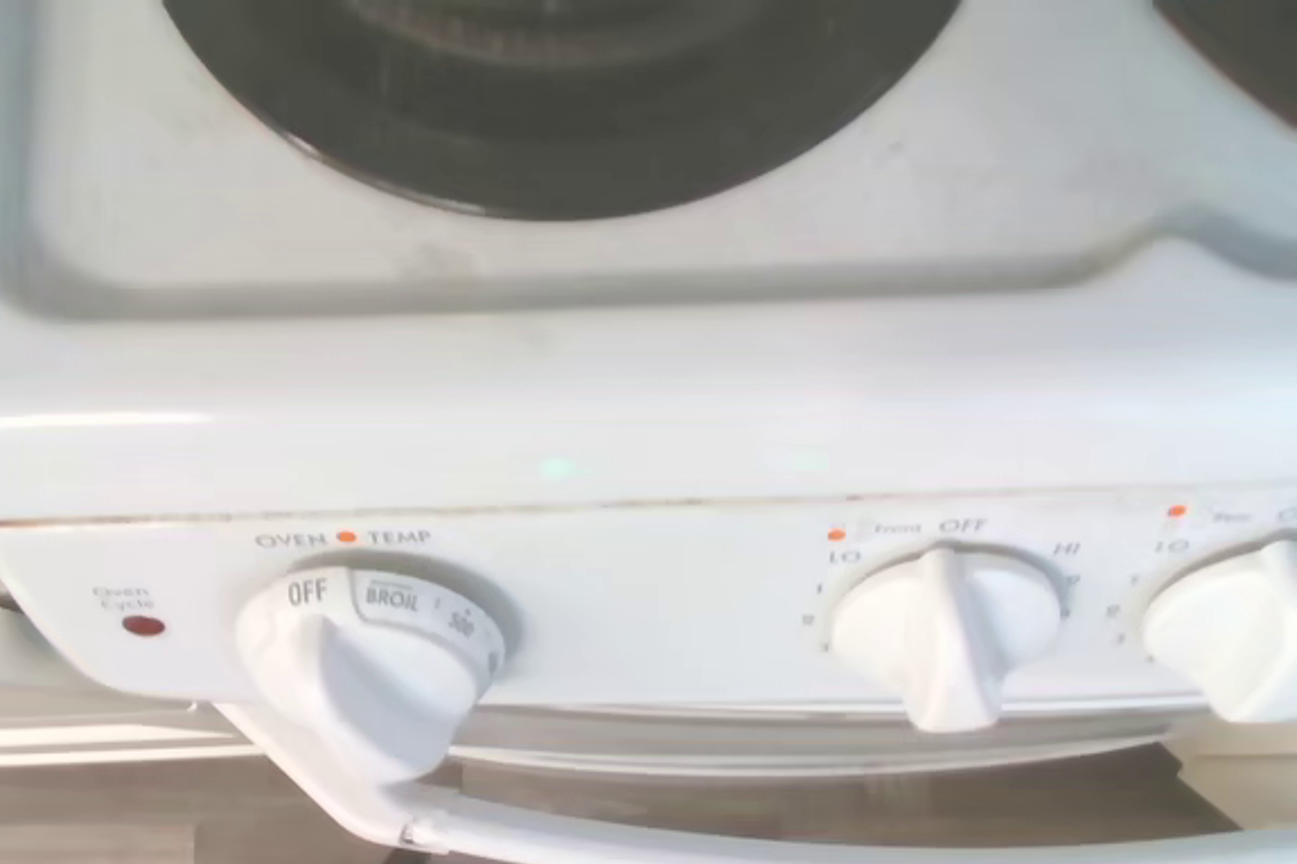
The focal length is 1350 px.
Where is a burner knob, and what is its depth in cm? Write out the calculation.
Position in the image: (953, 635)
Endpoints: (890, 689), (1009, 551)
Size in pixels = √((1009 − 890)² + (689 − 551)²) = 182 px
Actual size ≈ 4.1 cm
Distance from the camera = focal length × actual size ÷ size in pixels = 1350 × 4.1 ÷ 182 = 30.4 cm
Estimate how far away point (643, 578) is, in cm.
30.5
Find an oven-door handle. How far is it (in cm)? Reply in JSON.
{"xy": [756, 853], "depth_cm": 39.1}
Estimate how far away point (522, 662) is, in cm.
33.7
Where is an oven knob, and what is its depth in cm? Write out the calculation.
Position in the image: (368, 655)
Endpoints: (263, 590), (464, 720)
Size in pixels = √((464 − 263)² + (720 − 590)²) = 239 px
Actual size ≈ 5.7 cm
Distance from the camera = focal length × actual size ÷ size in pixels = 1350 × 5.7 ÷ 239 = 32.2 cm
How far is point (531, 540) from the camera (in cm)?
29.1
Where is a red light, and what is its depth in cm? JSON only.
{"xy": [138, 621], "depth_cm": 32.0}
